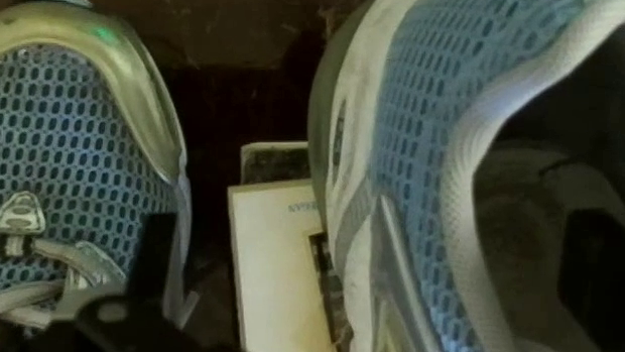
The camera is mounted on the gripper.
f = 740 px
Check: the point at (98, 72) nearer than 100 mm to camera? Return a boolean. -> false
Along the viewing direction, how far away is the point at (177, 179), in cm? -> 23.2 cm
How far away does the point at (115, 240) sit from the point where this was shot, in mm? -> 209 mm
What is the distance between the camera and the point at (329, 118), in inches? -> 8.2 in
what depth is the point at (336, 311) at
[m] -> 0.237 m
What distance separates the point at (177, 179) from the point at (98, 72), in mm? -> 44 mm
